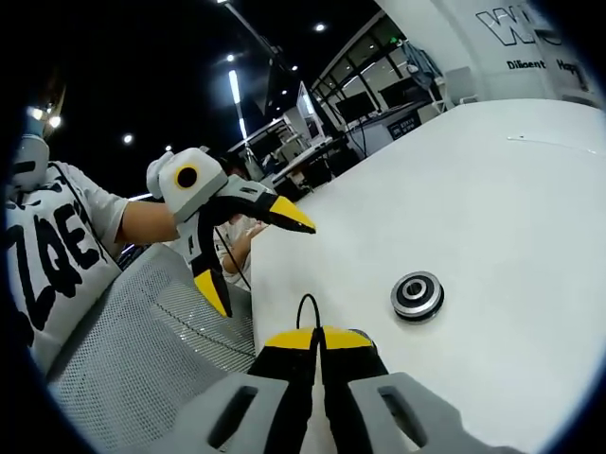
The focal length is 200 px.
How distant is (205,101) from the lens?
2.658 meters

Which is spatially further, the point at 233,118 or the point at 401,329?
the point at 233,118

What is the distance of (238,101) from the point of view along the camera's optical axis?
2.940 m

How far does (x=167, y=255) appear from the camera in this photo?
26.1cm

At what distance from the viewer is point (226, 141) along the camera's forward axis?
4322 mm

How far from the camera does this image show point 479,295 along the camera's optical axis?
0.109 meters

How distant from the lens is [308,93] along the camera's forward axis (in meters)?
0.586

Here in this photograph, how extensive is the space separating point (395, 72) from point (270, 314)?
387.2 cm

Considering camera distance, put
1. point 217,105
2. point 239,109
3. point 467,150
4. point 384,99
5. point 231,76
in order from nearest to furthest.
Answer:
point 467,150 → point 231,76 → point 384,99 → point 217,105 → point 239,109

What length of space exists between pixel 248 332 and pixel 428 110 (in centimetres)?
255.6

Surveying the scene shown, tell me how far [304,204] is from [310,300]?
37.9 centimetres

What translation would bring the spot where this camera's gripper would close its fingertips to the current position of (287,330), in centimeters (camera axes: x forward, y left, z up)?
(7.9, 3.2, -4.8)

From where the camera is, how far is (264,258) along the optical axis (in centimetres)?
41.0

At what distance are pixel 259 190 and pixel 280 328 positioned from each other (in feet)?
0.514

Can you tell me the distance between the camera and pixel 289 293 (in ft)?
0.858

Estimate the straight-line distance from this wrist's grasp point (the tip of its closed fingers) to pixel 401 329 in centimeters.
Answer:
6.8

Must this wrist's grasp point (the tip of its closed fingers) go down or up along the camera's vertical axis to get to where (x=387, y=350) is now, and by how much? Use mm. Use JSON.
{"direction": "down", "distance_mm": 28}

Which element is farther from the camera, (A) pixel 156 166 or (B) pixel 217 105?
(B) pixel 217 105

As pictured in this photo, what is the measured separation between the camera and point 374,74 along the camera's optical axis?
2.795 meters

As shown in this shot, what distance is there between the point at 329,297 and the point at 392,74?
3892 millimetres

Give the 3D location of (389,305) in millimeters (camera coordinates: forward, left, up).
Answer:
(161, -69, -64)

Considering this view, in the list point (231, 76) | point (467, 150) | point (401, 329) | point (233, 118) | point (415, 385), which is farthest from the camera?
point (233, 118)

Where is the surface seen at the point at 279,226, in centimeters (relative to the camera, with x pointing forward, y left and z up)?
(19.6, 3.2, 0.6)

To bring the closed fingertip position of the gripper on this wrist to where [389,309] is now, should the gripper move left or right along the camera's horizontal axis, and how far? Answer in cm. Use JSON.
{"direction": "right", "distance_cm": 6.3}

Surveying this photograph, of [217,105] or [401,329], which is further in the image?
[217,105]

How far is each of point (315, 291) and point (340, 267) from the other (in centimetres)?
4.4

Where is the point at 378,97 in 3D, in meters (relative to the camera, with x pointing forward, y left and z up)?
(3.169, -1.302, 2.675)
